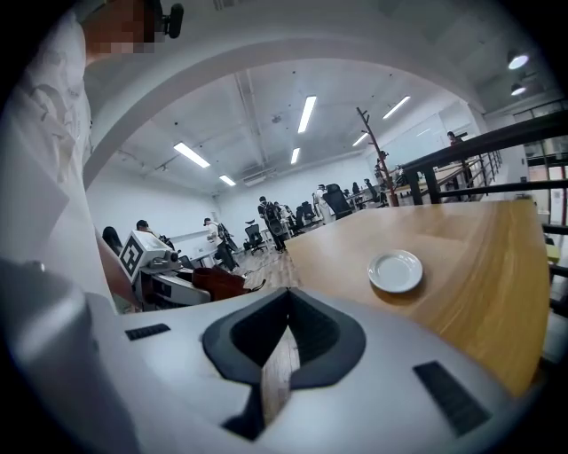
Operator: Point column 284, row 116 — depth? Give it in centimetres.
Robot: 305.0
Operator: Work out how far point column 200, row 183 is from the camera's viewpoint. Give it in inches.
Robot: 167.6
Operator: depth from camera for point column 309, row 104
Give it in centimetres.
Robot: 199.9
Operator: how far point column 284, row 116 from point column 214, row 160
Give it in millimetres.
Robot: 2383
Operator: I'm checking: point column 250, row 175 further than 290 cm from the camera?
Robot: Yes
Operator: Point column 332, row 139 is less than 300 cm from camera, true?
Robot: No
